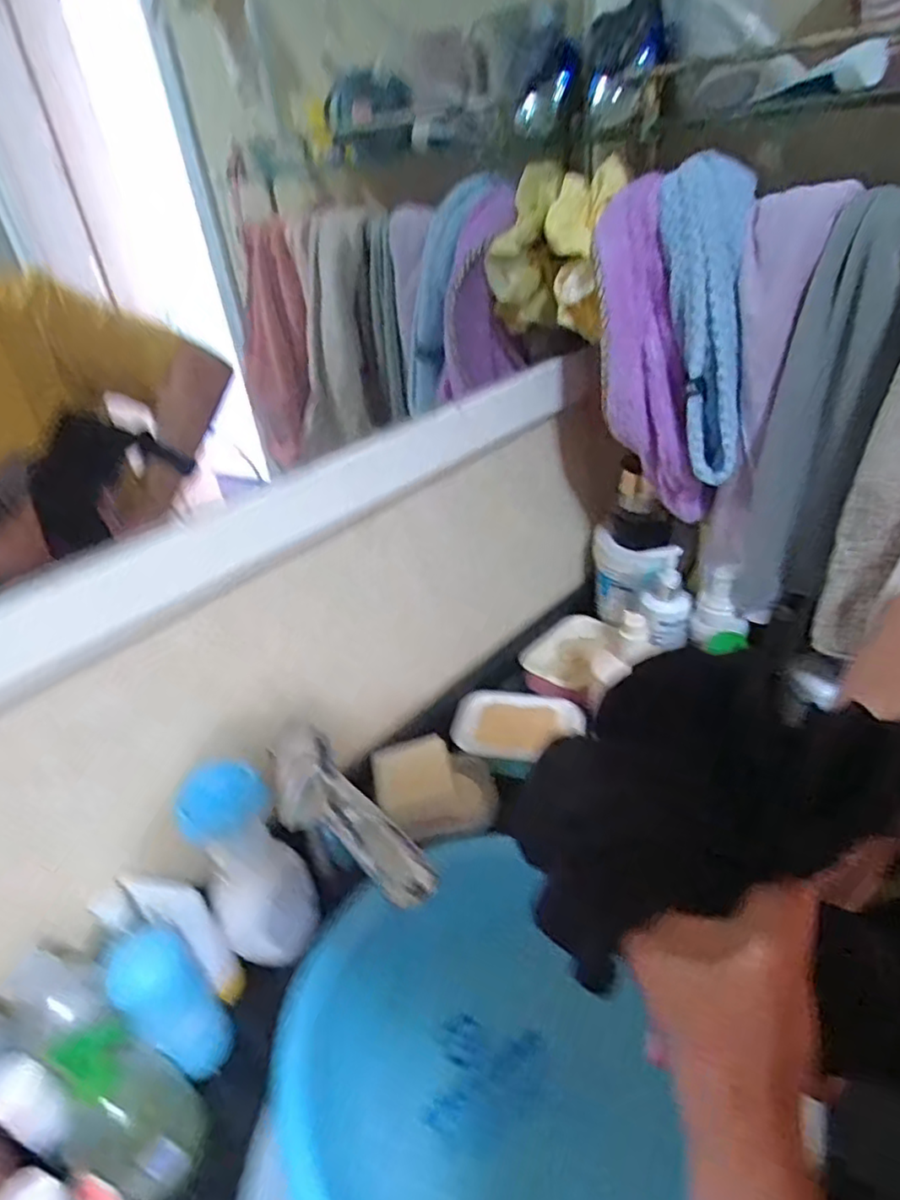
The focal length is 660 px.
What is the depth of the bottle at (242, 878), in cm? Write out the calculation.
Edge pixels: (207, 762), (292, 964)
True span ≈ 18.0 cm
Apparent span = √((292 − 207)² + (964 − 762)²) = 219 px
Distance from the camera = focal length × true span / apparent span = 660 × 18.0 / 219 = 54.2 cm
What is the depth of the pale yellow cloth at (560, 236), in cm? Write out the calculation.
Edge pixels: (554, 161), (522, 335)
True span ≈ 16.5 cm
Apparent span = √((554 − 522)² + (335 − 161)²) = 177 px
Distance from the camera = focal length × true span / apparent span = 660 × 16.5 / 177 = 61.5 cm
